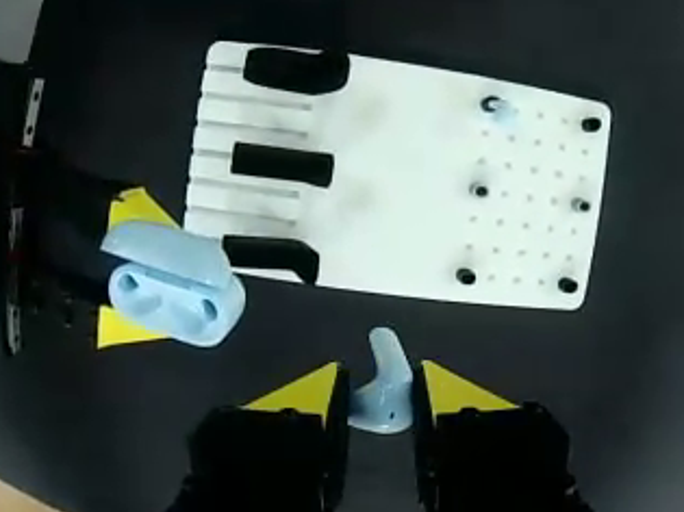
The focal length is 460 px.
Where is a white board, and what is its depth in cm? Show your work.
Position in the image: (450, 189)
Endpoints: (380, 292), (412, 67)
Size in the image = √((412 − 380)² + (292 − 67)²) = 227 px
Physical size ≈ 15.6 cm
Depth = focal length × physical size / size in the image = 460 × 15.6 / 227 = 31.6 cm
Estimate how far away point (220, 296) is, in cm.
14.6
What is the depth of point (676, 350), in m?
0.349
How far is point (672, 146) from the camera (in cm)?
33.5
